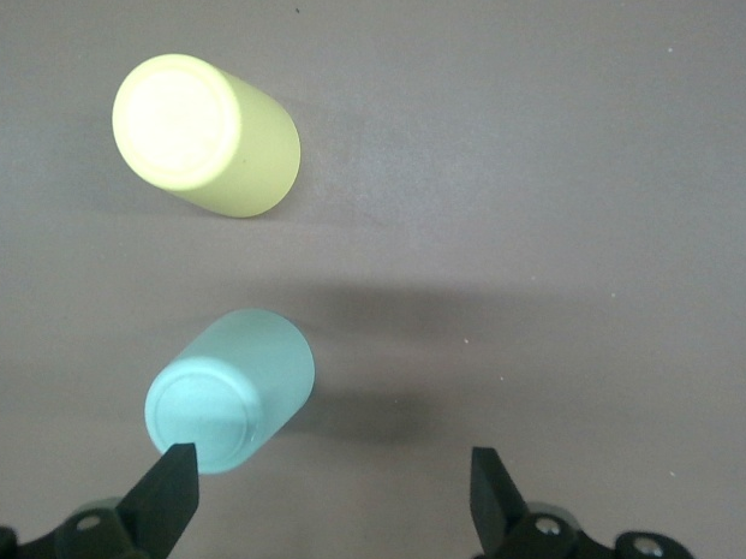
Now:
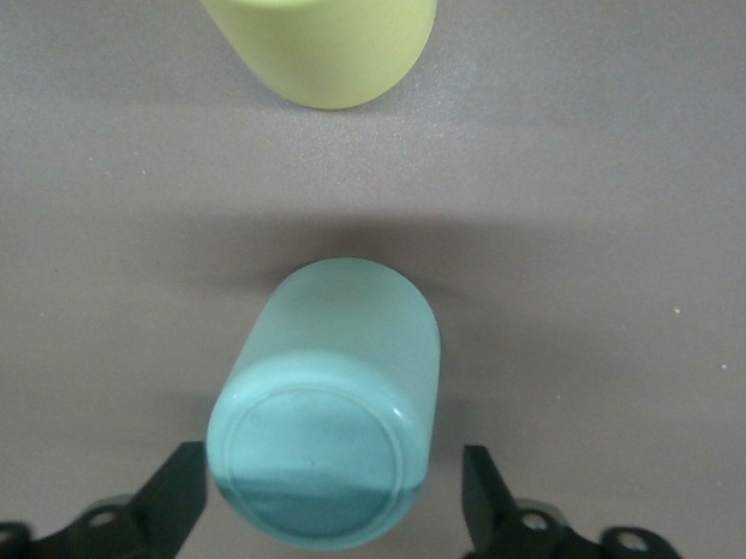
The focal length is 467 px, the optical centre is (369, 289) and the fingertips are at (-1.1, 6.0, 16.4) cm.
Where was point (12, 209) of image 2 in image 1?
[40, 278]
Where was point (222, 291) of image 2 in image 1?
[172, 329]
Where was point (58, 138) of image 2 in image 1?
[72, 235]
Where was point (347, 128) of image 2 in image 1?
[250, 228]
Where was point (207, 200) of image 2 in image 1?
[163, 272]
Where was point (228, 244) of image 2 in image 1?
[176, 300]
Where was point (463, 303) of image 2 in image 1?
[327, 337]
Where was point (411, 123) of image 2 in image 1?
[289, 225]
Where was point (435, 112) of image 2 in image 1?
[303, 218]
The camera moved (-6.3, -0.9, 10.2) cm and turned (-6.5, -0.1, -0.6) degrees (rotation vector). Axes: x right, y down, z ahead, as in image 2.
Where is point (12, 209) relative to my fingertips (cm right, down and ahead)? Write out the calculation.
Same point in image 1: (40, 278)
Lens distortion: small, but the parallax is too slight for a reliable depth
Depth ≈ 18.8 cm
Right of the camera ≈ -14.6 cm
Down from the camera ≈ -3.2 cm
From the fingertips = (right, down, depth) - fingertips = (-14.6, -3.2, 18.8) - (-1.1, 6.0, 16.4) = (-13.5, -9.2, 2.4) cm
Between the fingers? no
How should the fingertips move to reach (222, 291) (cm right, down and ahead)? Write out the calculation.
Same point in image 1: (172, 329)
Lens distortion: small
Corrected for the turn = (172, 329) rotated by (6.5, 0.1, 0.6) degrees = (173, 274)
Shift in x = 173 - 222 = -49 px
Pixels from centre = 173 - 369 = -196 px
Depth = (focal length * move right - pixels from centre * move ahead) / shift = (467 * (-6.3) - (-196) * 10.2) / (-49) = (-2942.1 - (-1999.2)) / (-49) = -942.9 / (-49) = 19.2 cm
Right of the camera = (x - centre x) * depth / focal length = (222 - 369) * 19.2 / 467 = -6.0 cm
Down from the camera = (y - centre y) * depth / focal length = (291 - 289) * 19.2 / 467 = 0.1 cm
From the fingertips = (right, down, depth) - fingertips = (-6.0, 0.1, 19.2) - (-1.1, 6.0, 16.4) = (-4.9, -5.9, 2.8) cm
Between the fingers? no
